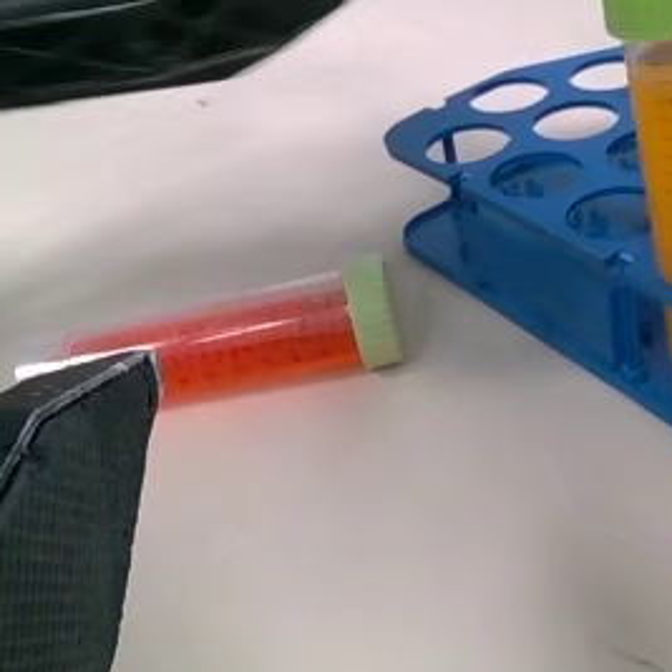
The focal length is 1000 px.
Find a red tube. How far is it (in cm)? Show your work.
Position in the image: (230, 346)
Edges: (222, 302), (247, 392)
Span in pixels = √((247 - 222)² + (392 - 302)²) = 93 px
Physical span ≈ 2.8 cm
Distance = focal length × physical span / span in pixels = 1000 × 2.8 / 93 = 30.1 cm
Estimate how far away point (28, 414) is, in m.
0.077
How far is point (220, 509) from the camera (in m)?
0.266
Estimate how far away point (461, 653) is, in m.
0.216
